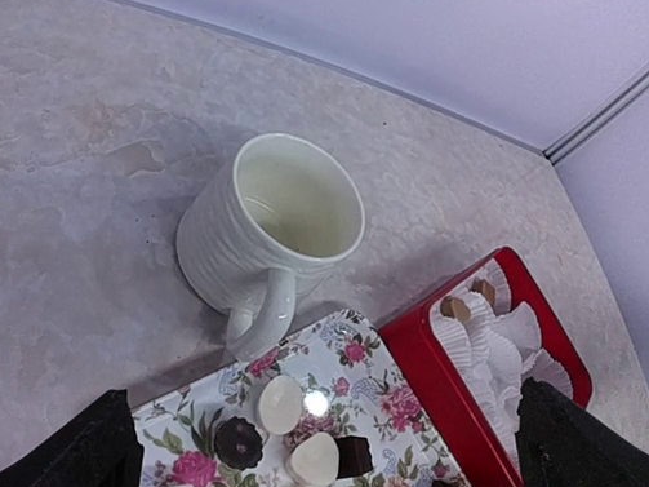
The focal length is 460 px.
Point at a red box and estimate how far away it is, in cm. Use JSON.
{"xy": [439, 385], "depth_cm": 29.4}
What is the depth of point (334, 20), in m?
0.52
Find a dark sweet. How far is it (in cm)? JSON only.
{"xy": [238, 442], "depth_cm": 21.8}
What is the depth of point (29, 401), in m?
0.18
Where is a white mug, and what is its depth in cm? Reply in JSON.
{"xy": [278, 217], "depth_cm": 31.9}
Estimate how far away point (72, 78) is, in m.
0.32
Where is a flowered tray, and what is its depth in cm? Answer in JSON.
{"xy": [338, 358], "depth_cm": 31.0}
